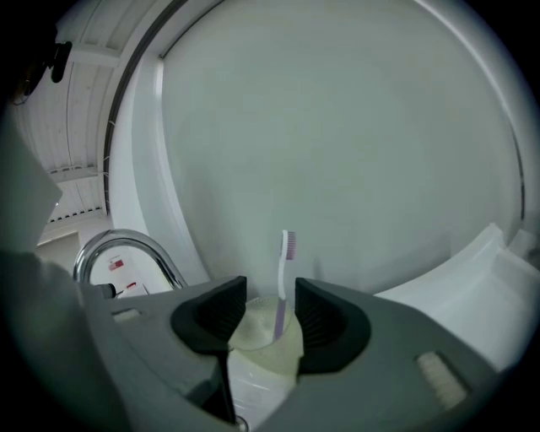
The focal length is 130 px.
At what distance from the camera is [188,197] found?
1.402 ft

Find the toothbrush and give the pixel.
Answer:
(282,272)

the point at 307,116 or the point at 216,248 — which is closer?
the point at 307,116

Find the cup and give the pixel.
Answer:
(261, 349)

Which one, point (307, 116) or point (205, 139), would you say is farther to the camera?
point (205, 139)

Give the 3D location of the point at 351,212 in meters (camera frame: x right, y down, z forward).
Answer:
(0.173, -0.006, 0.251)

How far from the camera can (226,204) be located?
366 millimetres

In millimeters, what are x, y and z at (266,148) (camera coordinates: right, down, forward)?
(-13, -163, 289)

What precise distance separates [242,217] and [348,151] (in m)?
0.306

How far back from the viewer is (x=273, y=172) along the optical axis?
0.296m

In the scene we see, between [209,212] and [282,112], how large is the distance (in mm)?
358

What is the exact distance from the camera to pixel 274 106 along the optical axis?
258 mm

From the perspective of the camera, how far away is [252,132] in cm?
29.3

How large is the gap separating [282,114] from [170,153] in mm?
491

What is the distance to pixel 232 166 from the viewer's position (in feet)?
1.096

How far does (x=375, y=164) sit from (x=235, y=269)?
0.478 meters

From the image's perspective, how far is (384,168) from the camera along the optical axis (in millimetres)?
206

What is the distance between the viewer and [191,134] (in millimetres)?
372

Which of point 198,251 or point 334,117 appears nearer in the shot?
point 334,117
